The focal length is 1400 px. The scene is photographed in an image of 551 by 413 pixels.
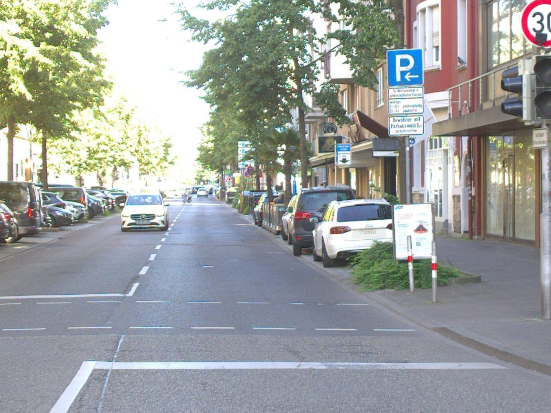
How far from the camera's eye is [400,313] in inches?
769

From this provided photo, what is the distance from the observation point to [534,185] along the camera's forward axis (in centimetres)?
3306

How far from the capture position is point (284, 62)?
45.7m

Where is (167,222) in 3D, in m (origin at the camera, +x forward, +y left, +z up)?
(55.60, 4.29, -0.63)

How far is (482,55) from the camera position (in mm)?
38179

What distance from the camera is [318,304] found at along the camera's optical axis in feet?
67.3

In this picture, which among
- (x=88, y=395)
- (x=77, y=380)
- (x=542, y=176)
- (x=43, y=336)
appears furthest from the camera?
(x=542, y=176)

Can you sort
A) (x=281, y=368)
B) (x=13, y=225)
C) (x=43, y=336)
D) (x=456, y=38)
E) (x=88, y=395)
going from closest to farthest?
(x=88, y=395), (x=281, y=368), (x=43, y=336), (x=13, y=225), (x=456, y=38)

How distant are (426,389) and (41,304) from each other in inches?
383

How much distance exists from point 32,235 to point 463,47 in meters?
15.2

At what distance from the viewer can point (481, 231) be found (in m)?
38.1

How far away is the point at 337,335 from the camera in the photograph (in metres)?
16.1

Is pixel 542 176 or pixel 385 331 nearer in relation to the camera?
pixel 385 331

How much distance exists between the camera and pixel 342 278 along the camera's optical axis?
27.2m

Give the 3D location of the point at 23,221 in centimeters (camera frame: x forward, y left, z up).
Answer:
(4220, 759, -44)

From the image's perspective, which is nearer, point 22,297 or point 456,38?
point 22,297

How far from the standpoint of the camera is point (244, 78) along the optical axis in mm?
46329

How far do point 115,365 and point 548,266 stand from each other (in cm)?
1514

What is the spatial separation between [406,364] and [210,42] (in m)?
34.9

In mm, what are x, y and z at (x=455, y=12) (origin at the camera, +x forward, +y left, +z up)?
(41837, -5396, 5791)

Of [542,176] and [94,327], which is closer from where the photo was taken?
[94,327]

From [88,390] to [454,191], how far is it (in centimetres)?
3296

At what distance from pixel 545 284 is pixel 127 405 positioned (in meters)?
13.5
